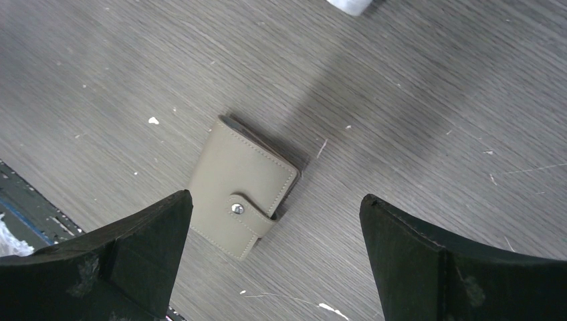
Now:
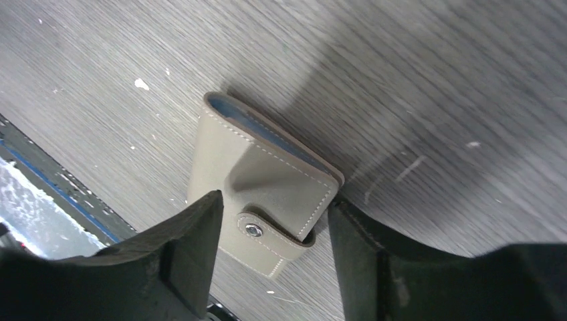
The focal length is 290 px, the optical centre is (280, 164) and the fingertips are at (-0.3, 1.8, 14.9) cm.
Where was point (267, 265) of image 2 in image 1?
[240, 245]
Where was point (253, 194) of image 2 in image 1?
[240, 180]
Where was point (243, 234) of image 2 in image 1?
[227, 214]
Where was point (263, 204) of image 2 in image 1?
[246, 187]
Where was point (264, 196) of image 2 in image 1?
[247, 181]
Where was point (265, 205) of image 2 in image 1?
[247, 188]
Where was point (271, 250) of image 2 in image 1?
[247, 227]
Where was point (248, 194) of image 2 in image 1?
[237, 180]
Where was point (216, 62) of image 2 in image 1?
[208, 100]
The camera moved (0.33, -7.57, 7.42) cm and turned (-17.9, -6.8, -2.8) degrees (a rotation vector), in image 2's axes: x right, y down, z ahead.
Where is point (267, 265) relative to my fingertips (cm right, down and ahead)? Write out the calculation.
In image 1: (240, 245)
Lens distortion: small
Without the rotation = (240, 245) rotated by (17.9, 6.8, 2.8) degrees = (274, 151)
Parallax in y = 151 - 265 = -114 px
Pixels from centre = 151 - 164 = -13 px
Depth = (focal length * move down - pixels from centre * move ahead) / parallax = (290 * (-7.57) - (-13) * 7.42) / (-114) = (-2195.3 - (-96.46)) / (-114) = -2098.84 / (-114) = 18.4 cm
Right of the camera = (x - centre x) * depth / focal length = (267 - 280) * 18.4 / 290 = -0.8 cm
Down from the camera = (y - centre y) * depth / focal length = (265 - 164) * 18.4 / 290 = 6.4 cm
Offset = (right, down, depth) - fingertips = (-0.8, 6.4, 18.4) - (-0.3, 1.8, 14.9) = (-0.5, 4.6, 3.5) cm
Between the fingers? no
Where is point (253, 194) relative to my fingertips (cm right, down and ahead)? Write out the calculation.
In image 1: (240, 180)
Lens distortion: small
Without the rotation = (240, 180) rotated by (17.9, 6.8, 2.8) degrees = (276, 87)
Parallax in y = 87 - 194 = -107 px
Pixels from centre = 87 - 164 = -77 px
Depth = (focal length * move down - pixels from centre * move ahead) / parallax = (290 * (-7.57) - (-77) * 7.42) / (-107) = (-2195.3 - (-571.34)) / (-107) = -1623.96 / (-107) = 15.2 cm
Right of the camera = (x - centre x) * depth / focal length = (253 - 280) * 15.2 / 290 = -1.4 cm
Down from the camera = (y - centre y) * depth / focal length = (194 - 164) * 15.2 / 290 = 1.6 cm
Offset = (right, down, depth) - fingertips = (-1.4, 1.6, 15.2) - (-0.3, 1.8, 14.9) = (-1.1, -0.2, 0.3) cm
Between the fingers? yes
